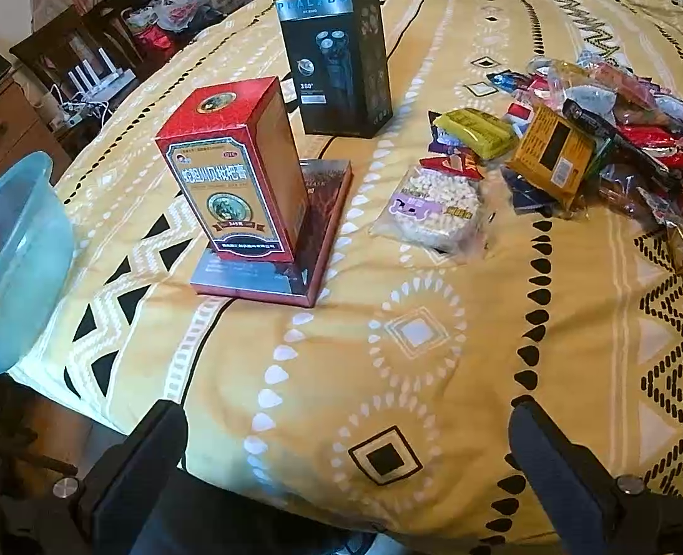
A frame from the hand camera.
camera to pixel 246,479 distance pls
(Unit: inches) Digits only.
10.1
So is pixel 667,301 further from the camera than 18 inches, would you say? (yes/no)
no
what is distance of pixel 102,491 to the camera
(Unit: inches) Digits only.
2.5
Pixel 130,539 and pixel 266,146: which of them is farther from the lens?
pixel 266,146
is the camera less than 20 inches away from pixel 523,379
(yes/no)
yes
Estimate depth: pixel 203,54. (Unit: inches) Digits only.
31.7
